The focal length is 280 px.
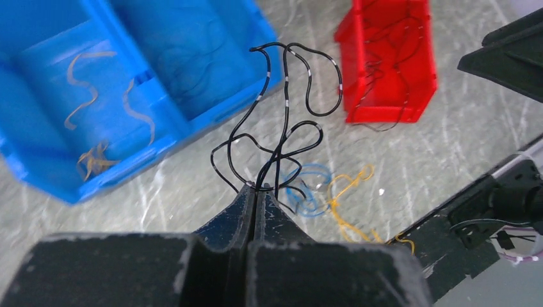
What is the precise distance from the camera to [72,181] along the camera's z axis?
327 millimetres

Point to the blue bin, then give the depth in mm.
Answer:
(39, 168), 282 mm

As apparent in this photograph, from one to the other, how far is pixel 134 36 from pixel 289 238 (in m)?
0.428

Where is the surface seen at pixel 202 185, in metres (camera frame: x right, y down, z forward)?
(-0.098, 0.043, 0.399)

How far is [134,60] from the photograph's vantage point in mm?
290

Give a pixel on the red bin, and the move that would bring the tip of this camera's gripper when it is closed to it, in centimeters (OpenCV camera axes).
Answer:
(358,116), offset (13.6, -7.6, 26.0)

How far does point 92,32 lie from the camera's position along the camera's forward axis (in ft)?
1.271

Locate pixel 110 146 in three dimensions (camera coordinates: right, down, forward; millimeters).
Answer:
(-220, -13, 377)

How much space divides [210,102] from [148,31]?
5.46 inches

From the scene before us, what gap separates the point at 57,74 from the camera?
1.231 ft

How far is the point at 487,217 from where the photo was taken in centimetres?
45.8

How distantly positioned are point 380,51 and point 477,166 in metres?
0.265

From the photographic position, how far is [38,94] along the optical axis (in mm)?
368

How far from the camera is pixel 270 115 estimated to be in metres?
0.425

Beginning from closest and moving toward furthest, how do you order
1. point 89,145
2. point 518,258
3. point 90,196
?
point 90,196
point 89,145
point 518,258

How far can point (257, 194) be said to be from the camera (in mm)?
122

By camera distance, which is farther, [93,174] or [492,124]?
[492,124]

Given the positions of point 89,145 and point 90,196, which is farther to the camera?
point 89,145

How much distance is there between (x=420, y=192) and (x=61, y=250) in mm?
508
